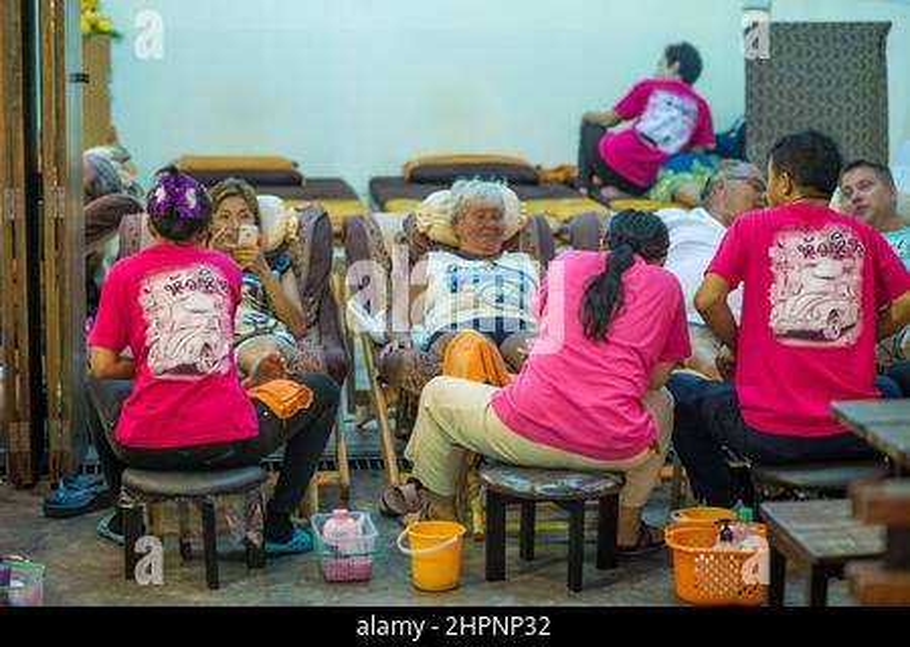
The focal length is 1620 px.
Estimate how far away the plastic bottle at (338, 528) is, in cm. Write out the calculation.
Edges: (341, 508), (341, 553)
Physical size ≈ 13.8 cm
Apparent size = 553 − 508 = 45 px
Depth = focal length × physical size / apparent size = 1620 × 13.8 / 45 = 496.8 cm
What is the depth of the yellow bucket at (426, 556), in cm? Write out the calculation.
Edges: (430, 520), (430, 592)
Physical size ≈ 21.6 cm
Apparent size = 592 − 520 = 72 px
Depth = focal length × physical size / apparent size = 1620 × 21.6 / 72 = 486.0 cm
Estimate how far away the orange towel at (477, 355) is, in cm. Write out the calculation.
Edges: (441, 360), (514, 376)
Physical size ≈ 24.9 cm
Apparent size = √((514 − 441)² + (376 − 360)²) = 75 px
Depth = focal length × physical size / apparent size = 1620 × 24.9 / 75 = 537.8 cm
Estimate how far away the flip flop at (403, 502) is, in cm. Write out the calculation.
Edges: (379, 503), (421, 503)
Physical size ≈ 14.7 cm
Apparent size = 421 − 379 = 42 px
Depth = focal length × physical size / apparent size = 1620 × 14.7 / 42 = 567.0 cm
